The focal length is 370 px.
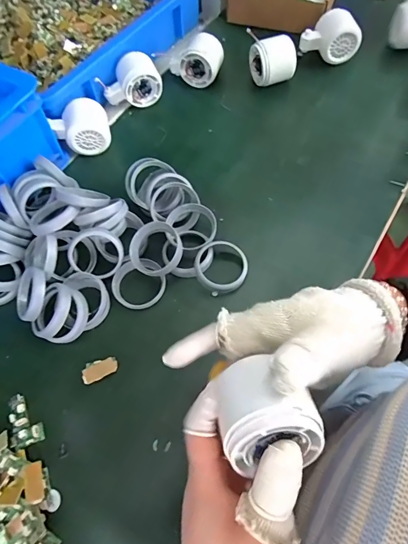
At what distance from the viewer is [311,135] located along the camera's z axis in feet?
1.664

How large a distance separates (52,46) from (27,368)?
51.8 centimetres

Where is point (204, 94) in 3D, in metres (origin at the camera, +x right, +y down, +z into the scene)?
(0.001, -0.277, 0.572)

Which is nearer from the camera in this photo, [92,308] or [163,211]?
[92,308]

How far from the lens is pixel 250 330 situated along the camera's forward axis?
0.259 meters

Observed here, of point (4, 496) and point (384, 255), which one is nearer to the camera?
point (4, 496)

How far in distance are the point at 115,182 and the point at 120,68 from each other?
171 mm

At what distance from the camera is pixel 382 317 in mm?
257

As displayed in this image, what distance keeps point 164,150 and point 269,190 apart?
6.61 inches

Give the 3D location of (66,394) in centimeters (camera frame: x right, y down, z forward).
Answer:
(-13.5, 12.1, 36.2)

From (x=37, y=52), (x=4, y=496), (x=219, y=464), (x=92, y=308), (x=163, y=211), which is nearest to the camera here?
(x=219, y=464)

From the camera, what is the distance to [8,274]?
0.416 metres

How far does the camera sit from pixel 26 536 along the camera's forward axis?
309 millimetres

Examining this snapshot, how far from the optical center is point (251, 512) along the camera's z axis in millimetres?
200

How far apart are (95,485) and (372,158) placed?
0.484 m

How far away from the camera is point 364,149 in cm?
48.9

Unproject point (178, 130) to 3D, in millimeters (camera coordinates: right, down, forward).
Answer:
(-37, -208, 539)

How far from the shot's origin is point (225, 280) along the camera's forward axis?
400 millimetres

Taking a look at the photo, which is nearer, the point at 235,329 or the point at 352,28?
the point at 235,329

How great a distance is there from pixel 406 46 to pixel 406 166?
0.803 ft

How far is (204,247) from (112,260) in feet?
0.365

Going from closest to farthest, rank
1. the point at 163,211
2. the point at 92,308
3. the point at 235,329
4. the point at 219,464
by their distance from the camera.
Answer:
the point at 219,464, the point at 235,329, the point at 92,308, the point at 163,211

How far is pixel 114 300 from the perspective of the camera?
15.98 inches
